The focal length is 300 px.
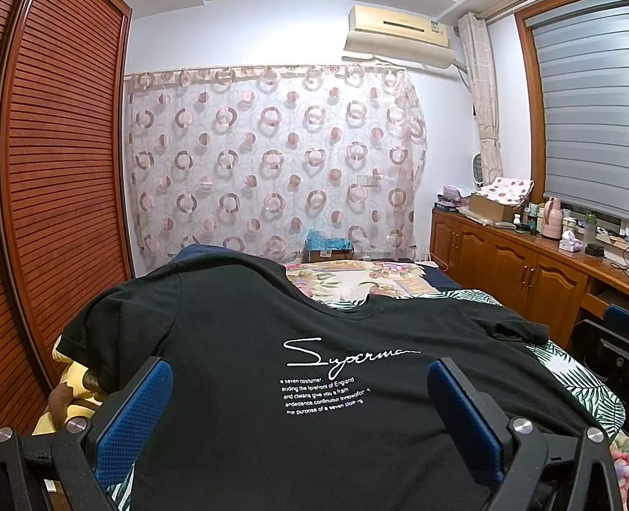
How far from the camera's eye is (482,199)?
1.754 meters

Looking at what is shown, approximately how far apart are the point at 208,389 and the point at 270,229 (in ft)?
6.398

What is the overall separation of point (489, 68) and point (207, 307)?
244.9cm

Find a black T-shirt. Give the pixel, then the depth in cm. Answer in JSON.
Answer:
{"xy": [256, 340], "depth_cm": 34.3}

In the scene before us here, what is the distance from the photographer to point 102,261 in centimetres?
96.4

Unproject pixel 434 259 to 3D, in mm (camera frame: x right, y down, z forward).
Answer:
(975, 24, 2333)

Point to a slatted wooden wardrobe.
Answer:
[10, 191]

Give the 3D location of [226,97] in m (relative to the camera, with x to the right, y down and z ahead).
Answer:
(-0.599, -1.124, 1.876)

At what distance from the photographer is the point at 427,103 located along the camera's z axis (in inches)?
81.44

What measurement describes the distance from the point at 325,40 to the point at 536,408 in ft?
7.833

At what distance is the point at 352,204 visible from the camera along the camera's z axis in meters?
2.210

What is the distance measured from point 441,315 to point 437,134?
2113mm

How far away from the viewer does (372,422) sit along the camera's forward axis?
10.89 inches

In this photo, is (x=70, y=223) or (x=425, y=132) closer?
(x=70, y=223)

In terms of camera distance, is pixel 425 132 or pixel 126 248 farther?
pixel 425 132

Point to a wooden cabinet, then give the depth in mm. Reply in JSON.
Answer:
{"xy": [523, 267], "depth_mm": 1348}

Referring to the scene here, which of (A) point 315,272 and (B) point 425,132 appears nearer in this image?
(A) point 315,272

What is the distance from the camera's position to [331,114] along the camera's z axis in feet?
6.618

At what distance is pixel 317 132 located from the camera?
2045mm

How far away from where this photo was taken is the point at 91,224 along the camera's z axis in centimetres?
88.9
